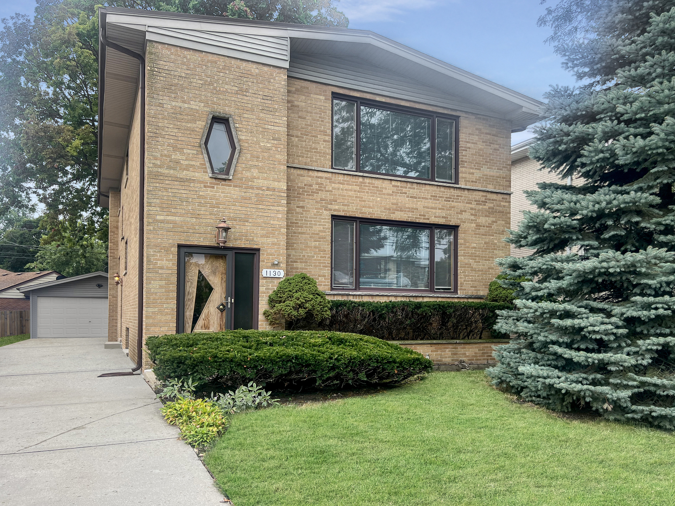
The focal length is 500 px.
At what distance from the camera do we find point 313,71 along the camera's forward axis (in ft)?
34.8

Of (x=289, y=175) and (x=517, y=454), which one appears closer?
(x=517, y=454)

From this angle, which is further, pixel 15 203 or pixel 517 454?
pixel 15 203

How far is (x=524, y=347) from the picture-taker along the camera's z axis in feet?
23.7

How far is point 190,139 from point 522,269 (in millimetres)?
6147

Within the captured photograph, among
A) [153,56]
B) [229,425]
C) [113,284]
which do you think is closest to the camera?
[229,425]

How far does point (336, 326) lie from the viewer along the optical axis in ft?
31.9

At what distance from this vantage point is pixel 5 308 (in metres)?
32.0

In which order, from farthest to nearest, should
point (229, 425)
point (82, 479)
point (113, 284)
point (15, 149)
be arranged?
point (15, 149) → point (113, 284) → point (229, 425) → point (82, 479)

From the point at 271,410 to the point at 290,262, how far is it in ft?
13.9

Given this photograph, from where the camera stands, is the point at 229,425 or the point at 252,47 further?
the point at 252,47

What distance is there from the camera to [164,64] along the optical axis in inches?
355

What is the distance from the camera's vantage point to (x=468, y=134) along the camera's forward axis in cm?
1213

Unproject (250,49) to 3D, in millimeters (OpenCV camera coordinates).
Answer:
(-1673, -3910, 9578)

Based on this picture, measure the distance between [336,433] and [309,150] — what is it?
21.9 feet

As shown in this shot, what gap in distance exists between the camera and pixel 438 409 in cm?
641

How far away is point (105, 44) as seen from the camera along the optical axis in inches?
361

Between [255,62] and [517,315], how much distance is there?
22.0 feet

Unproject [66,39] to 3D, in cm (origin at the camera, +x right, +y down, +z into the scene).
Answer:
(-1178, -929, 2167)

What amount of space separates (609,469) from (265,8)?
964 inches

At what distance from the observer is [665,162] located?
6246 millimetres

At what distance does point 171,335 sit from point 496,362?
21.7ft

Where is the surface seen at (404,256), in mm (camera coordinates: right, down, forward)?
(1505, 90, 11219)
